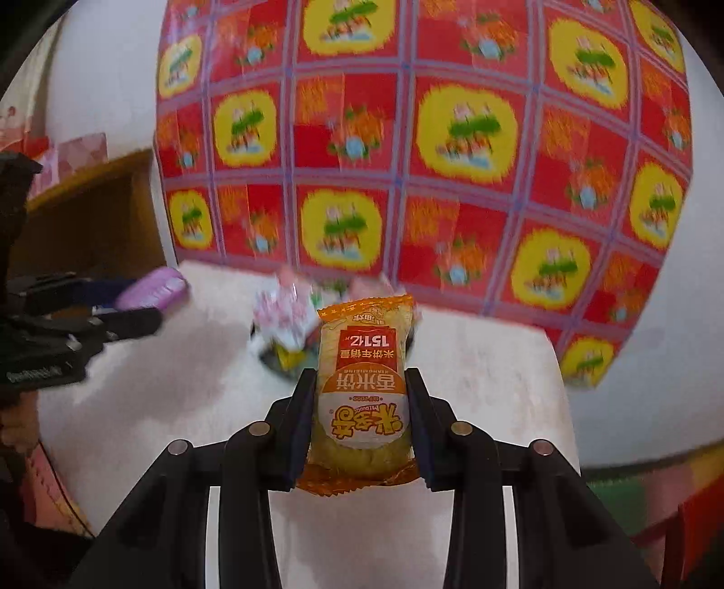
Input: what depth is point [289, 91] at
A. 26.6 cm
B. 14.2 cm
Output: A
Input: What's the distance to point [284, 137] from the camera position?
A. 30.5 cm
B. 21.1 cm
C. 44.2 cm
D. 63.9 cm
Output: A
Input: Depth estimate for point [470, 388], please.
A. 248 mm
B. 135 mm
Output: A
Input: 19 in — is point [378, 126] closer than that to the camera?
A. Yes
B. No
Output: A
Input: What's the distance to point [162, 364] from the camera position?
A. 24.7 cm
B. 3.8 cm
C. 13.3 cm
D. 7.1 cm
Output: A
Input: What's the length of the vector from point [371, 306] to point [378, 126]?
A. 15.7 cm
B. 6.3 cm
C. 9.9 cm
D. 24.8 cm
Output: D
